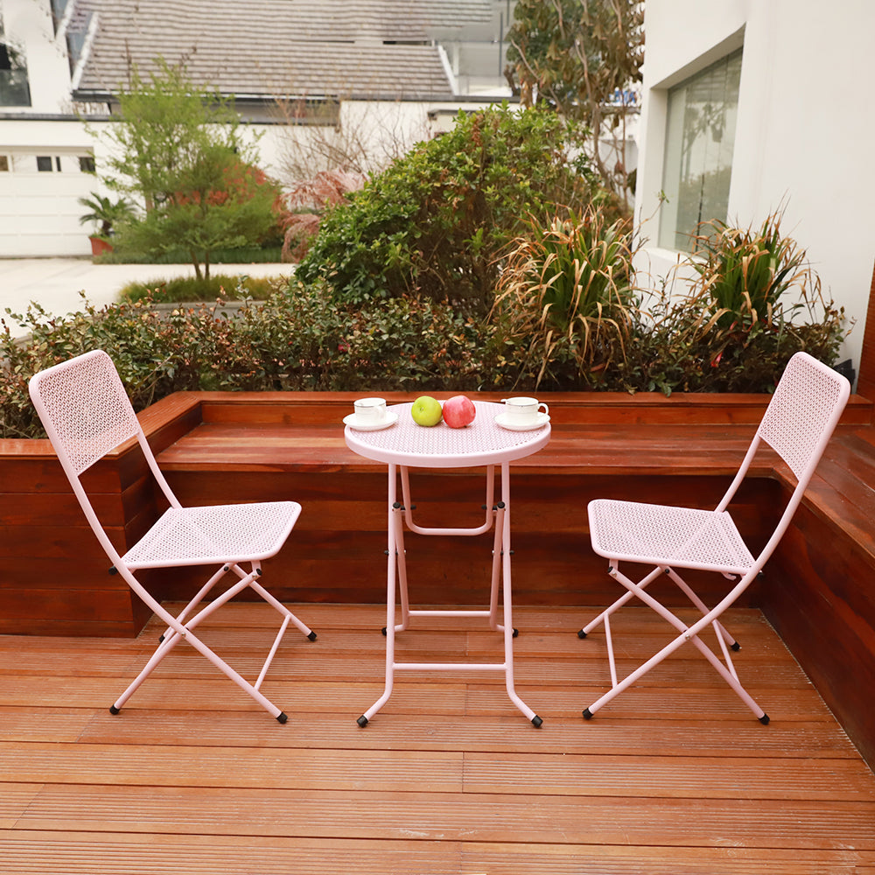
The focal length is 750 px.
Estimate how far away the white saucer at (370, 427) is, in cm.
221.9
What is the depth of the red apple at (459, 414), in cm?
223.6
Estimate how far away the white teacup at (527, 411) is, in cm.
221.7
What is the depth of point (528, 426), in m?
2.20
